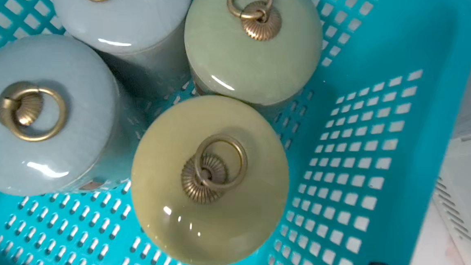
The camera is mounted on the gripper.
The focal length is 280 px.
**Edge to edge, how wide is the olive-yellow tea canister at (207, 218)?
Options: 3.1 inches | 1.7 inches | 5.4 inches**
3.1 inches

